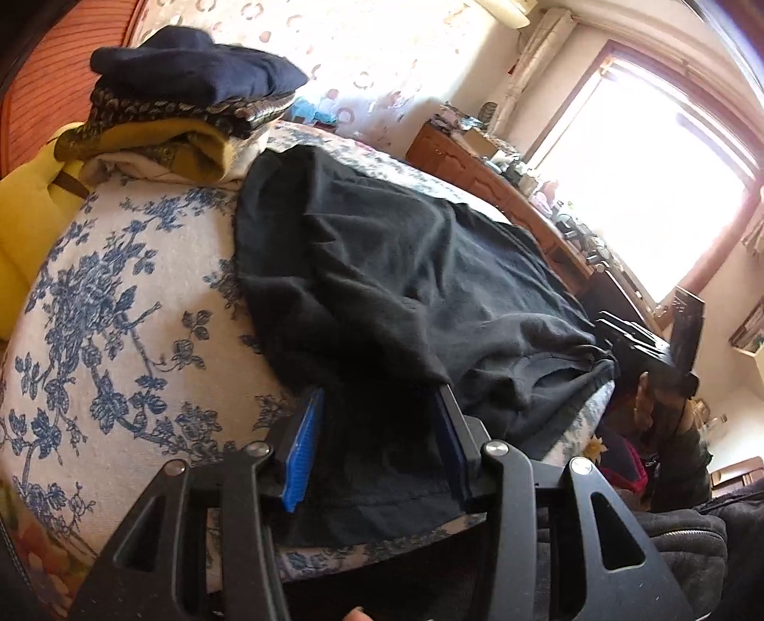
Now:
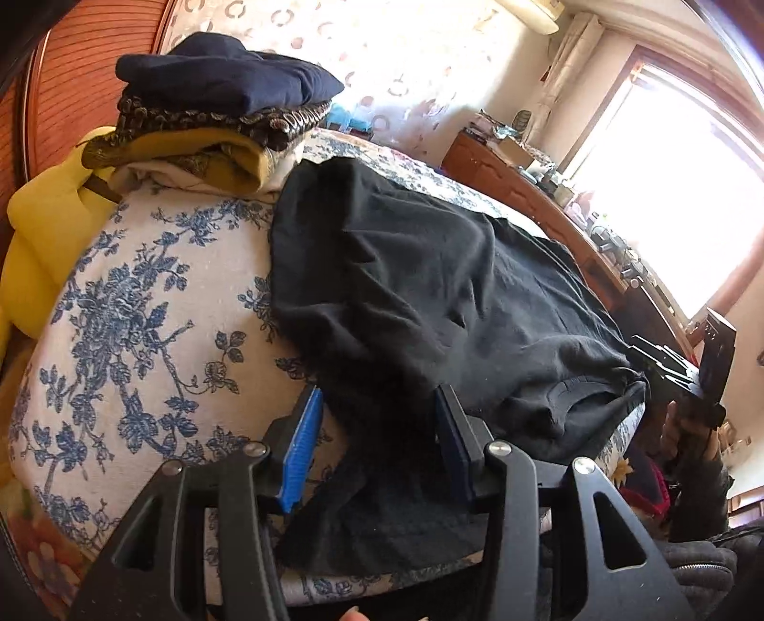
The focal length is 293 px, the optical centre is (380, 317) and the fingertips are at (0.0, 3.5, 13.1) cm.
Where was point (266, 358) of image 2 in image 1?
[231, 334]
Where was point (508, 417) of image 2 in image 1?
[472, 388]
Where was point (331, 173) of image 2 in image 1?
[293, 161]
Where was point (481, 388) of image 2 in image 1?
[443, 360]
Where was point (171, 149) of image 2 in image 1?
[140, 140]
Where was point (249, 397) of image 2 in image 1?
[215, 372]
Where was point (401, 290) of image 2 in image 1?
[362, 270]
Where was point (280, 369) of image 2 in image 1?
[244, 345]
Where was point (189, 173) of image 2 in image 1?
[157, 163]
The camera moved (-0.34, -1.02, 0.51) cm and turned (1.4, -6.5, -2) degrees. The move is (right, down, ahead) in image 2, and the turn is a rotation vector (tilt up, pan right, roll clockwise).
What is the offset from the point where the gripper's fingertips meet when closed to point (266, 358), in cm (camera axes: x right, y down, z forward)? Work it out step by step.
In image 1: (231, 334)
Lens distortion: small
Corrected for the turn = (231, 334) rotated by (-1.4, 6.5, 2) degrees = (270, 336)
Disparity in y = 336 - 358 = -22 px
Pixels from centre = 336 - 317 = 19 px
Depth = (focal length * move down - pixels from centre * move ahead) / disparity = (293 * (-1.02) - 19 * 0.51) / (-22) = (-298.86 - 9.69) / (-22) = -308.55 / (-22) = 14.0 cm
Right of the camera ≈ -5.8 cm
Down from the camera ≈ 2.1 cm
Offset = (right, down, depth) - fingertips = (-5.8, 2.1, 14.0) - (0.0, 3.5, 13.1) = (-5.8, -1.4, 0.9) cm
Between the fingers? no
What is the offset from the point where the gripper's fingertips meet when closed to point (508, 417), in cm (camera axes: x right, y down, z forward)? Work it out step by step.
In image 1: (472, 388)
Lens distortion: too large to triangulate
Depth by eye ≈ 15.5 cm
Right of the camera ≈ 7.6 cm
Down from the camera ≈ 6.0 cm
Offset = (right, down, depth) - fingertips = (7.6, 6.0, 15.5) - (0.0, 3.5, 13.1) = (7.6, 2.5, 2.4) cm
Between the fingers? no
